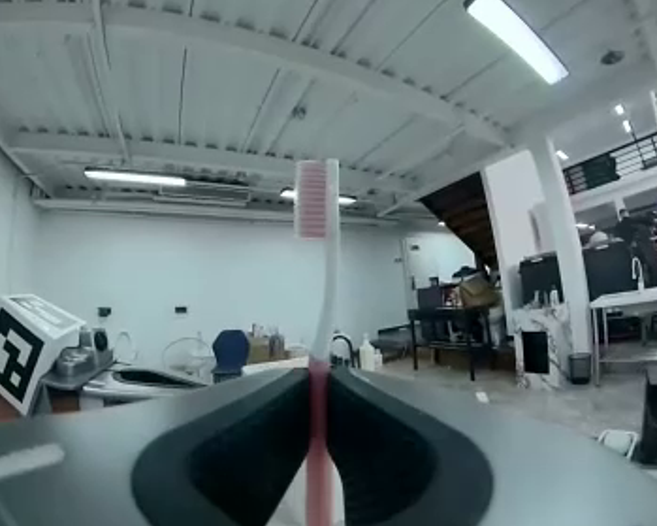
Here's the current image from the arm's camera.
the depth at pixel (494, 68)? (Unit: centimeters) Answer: 199
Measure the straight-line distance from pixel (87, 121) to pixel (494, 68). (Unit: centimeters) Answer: 400
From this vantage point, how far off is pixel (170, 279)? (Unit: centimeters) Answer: 417
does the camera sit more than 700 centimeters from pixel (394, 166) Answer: no
